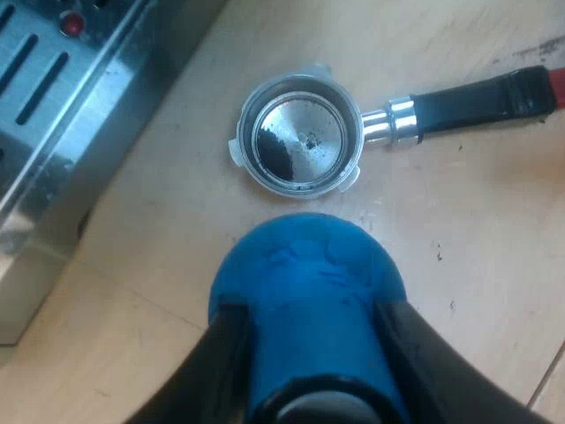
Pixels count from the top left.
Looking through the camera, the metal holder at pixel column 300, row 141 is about 10.7in away.
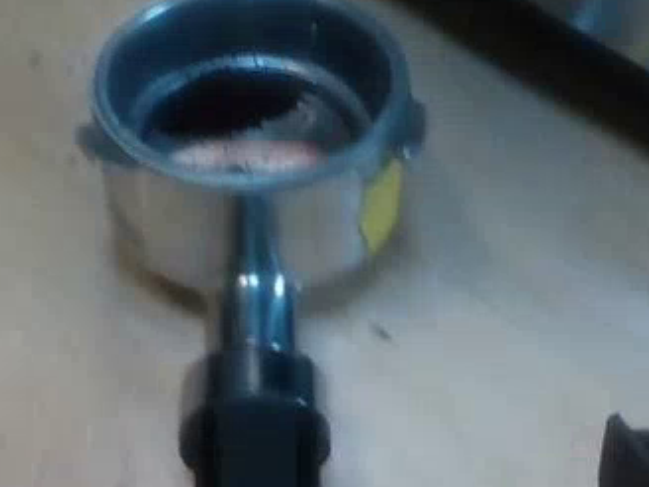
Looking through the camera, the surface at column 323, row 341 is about 9.4in away.
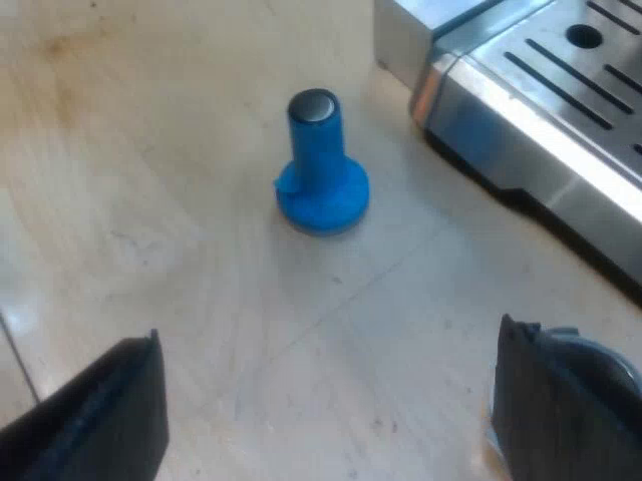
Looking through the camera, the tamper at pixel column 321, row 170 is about 11.9in away.
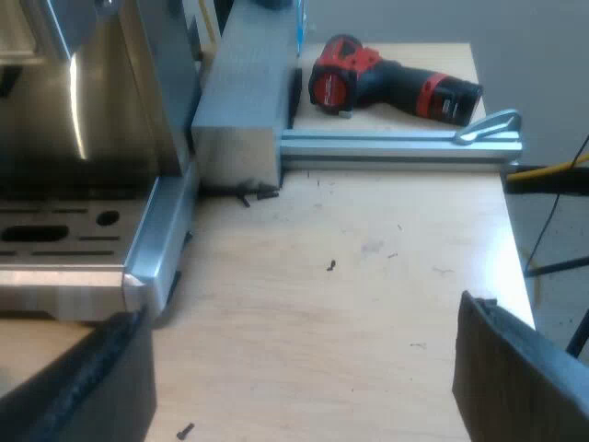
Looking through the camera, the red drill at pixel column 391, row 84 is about 25.3in away.
